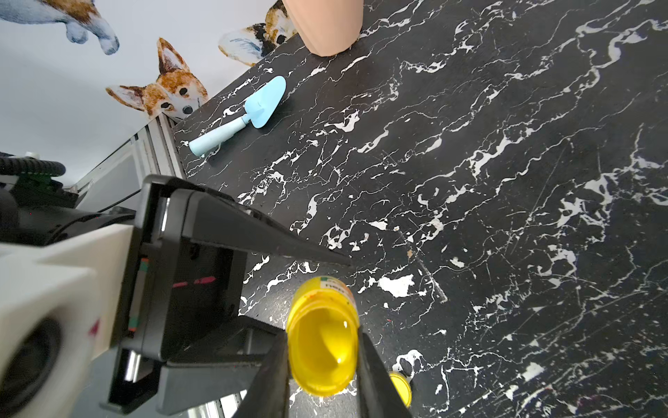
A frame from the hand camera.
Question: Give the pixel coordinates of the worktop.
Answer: (506,180)

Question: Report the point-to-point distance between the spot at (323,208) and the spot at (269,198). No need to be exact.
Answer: About 9 cm, straight-line.

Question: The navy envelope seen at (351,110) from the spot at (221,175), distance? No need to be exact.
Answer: I don't see a navy envelope.

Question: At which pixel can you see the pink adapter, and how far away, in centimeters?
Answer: I don't see the pink adapter anywhere in the frame.

